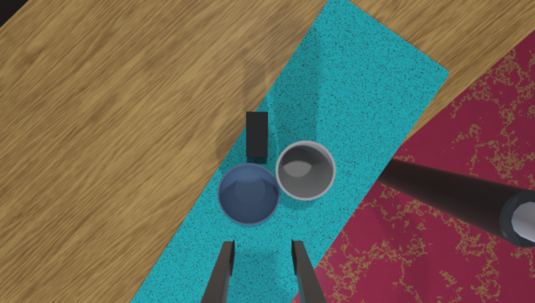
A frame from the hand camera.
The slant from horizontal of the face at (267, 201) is 52 degrees.
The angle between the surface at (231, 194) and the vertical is 41 degrees.
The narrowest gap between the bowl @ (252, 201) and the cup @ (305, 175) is 1 centimeter.
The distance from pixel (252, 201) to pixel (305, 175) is 9 centimeters.
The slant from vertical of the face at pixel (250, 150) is 90 degrees.
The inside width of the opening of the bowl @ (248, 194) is 9 centimeters.
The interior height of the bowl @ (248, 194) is 4 centimeters.
